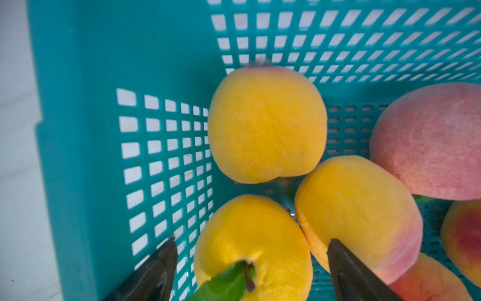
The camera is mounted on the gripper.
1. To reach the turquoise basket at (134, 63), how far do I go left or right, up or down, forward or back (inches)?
1.9 to the left; 3.4 up; 0.7 forward
